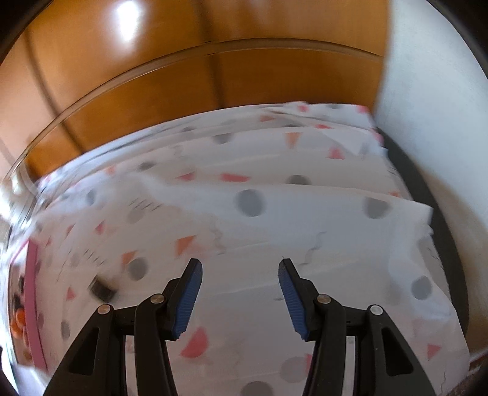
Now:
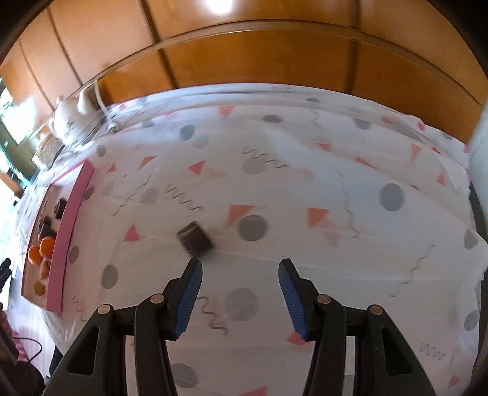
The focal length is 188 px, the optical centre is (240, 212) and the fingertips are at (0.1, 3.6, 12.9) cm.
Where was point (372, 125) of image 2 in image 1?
[234, 135]
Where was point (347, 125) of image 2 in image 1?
[208, 146]
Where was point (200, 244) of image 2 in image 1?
[105, 292]
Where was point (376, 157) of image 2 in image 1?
[245, 163]
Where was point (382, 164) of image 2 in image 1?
[253, 168]
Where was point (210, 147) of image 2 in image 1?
[106, 207]
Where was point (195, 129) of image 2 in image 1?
[95, 192]
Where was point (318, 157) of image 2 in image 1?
[178, 191]
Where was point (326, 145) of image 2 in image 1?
[189, 174]
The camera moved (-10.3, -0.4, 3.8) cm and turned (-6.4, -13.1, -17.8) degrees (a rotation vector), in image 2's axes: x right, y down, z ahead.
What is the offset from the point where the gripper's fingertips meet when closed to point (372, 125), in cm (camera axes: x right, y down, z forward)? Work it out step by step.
In image 1: (234, 135)
Lens distortion: too large to triangulate
Depth by eye ≈ 20.0 cm
Right of the camera ≈ 19.1 cm
Down from the camera ≈ -12.6 cm
Offset = (right, down, depth) - fingertips = (19.1, -12.6, 20.0) - (0.1, 3.6, 12.9) = (19.0, -16.2, 7.1) cm
Between the fingers? no
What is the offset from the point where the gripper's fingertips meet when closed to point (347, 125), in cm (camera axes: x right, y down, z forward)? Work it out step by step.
In image 1: (208, 146)
Lens distortion: too large to triangulate
Depth by eye ≈ 21.3 cm
Right of the camera ≈ 15.2 cm
Down from the camera ≈ -12.4 cm
Offset = (right, down, depth) - fingertips = (15.2, -12.4, 21.3) - (0.1, 3.6, 12.9) = (15.1, -16.0, 8.4) cm
Between the fingers? no
